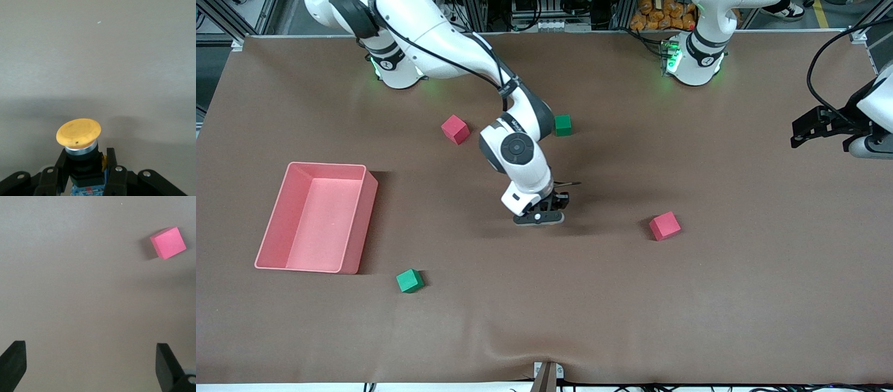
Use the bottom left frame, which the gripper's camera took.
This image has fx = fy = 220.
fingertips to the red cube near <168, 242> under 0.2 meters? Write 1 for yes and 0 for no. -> 0
